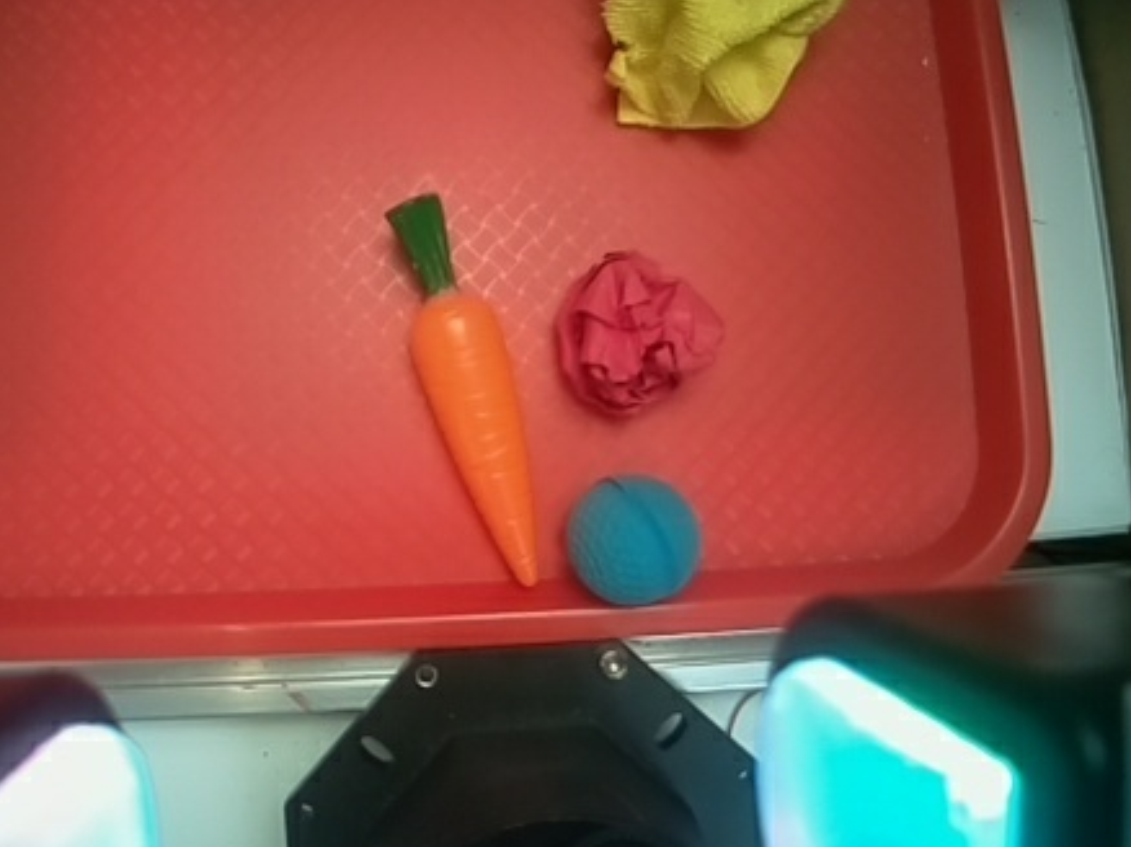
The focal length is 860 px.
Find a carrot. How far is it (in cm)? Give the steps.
Pixel: (476, 393)
Endpoints: (420, 198), (516, 581)
Size in pixels = √((516 - 420)² + (581 - 198)²) = 395 px
True size ≈ 12.3 cm
Depth = focal length × true size / size in pixels = 860 × 12.3 / 395 = 26.8 cm
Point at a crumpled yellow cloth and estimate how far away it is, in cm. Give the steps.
Pixel: (726, 6)
Endpoints: (605, 3), (843, 3)
Size in pixels = 843 - 605 = 238 px
True size ≈ 7.5 cm
Depth = focal length × true size / size in pixels = 860 × 7.5 / 238 = 27.1 cm
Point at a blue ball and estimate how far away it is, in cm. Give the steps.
Pixel: (633, 540)
Endpoints: (569, 540), (701, 540)
Size in pixels = 701 - 569 = 132 px
True size ≈ 3.9 cm
Depth = focal length × true size / size in pixels = 860 × 3.9 / 132 = 25.4 cm
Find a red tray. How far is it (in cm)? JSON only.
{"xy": [145, 256], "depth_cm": 28.3}
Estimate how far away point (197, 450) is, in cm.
28.0
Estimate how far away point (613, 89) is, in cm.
29.3
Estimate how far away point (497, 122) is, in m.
0.291
